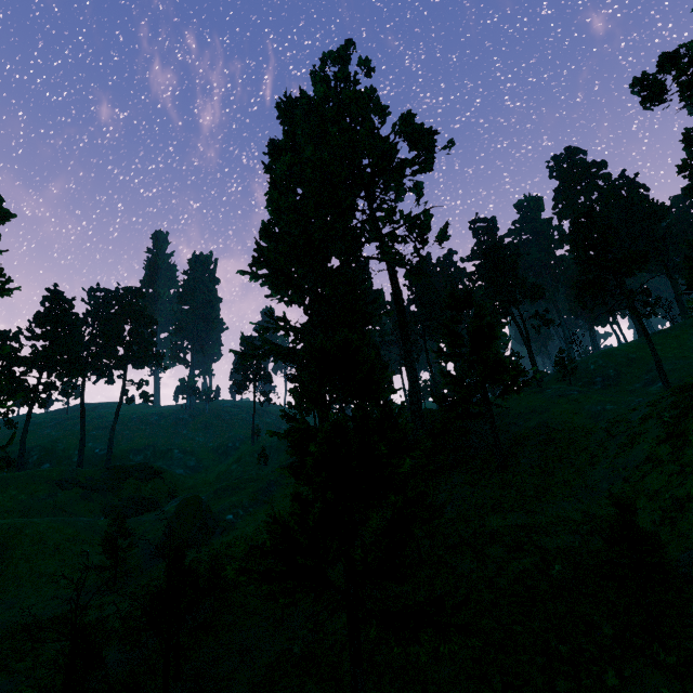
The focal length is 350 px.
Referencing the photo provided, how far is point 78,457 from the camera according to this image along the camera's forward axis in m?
60.3

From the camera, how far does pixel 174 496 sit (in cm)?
5453

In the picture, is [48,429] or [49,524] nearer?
[49,524]

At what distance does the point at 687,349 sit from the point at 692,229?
1549 inches

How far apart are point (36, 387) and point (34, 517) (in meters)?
22.2

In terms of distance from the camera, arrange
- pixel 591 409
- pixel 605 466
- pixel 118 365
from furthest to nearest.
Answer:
pixel 118 365 → pixel 591 409 → pixel 605 466

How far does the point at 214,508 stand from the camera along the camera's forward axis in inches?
1580

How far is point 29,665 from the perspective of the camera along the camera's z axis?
65.8ft

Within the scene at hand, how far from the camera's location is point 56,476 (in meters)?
50.6

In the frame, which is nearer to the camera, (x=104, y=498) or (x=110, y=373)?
(x=104, y=498)

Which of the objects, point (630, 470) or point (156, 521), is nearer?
point (630, 470)

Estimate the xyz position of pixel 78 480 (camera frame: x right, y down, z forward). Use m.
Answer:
(-39.74, 19.83, 51.38)

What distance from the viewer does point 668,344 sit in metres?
53.1

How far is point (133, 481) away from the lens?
56.4 metres

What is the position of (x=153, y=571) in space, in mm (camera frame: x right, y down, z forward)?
(-17580, 20436, 31516)

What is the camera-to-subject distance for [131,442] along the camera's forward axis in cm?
7444

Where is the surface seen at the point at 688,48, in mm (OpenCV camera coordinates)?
(29301, -25586, 29719)

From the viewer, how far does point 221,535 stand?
116 feet

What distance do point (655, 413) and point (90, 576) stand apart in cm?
4943

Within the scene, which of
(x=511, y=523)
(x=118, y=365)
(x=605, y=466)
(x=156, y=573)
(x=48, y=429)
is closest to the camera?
(x=511, y=523)

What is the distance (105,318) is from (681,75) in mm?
87466

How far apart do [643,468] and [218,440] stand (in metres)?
76.7

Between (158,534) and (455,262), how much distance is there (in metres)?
73.7
